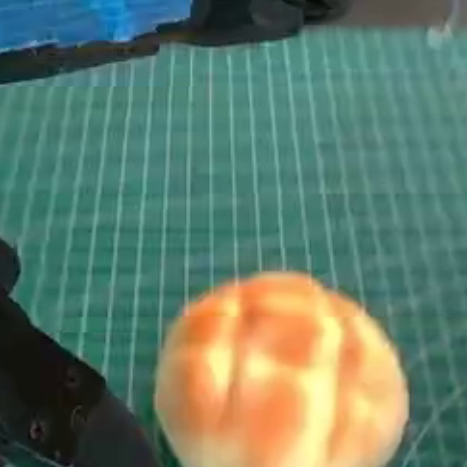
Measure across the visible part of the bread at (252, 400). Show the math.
Real span ≈ 7.5 cm
Edge pixels: (164, 430), (394, 353)
Span in pixels = √((394 - 164)² + (430 - 353)²) = 243 px
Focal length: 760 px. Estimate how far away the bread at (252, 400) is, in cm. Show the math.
Depth = focal length × real span / span in pixels = 760 × 7.5 / 243 = 23.5 cm
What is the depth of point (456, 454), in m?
0.253
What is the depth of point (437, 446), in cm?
25.5
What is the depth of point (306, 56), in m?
0.385
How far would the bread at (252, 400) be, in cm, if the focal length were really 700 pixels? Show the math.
Depth = focal length × real span / span in pixels = 700 × 7.5 / 243 = 21.6 cm
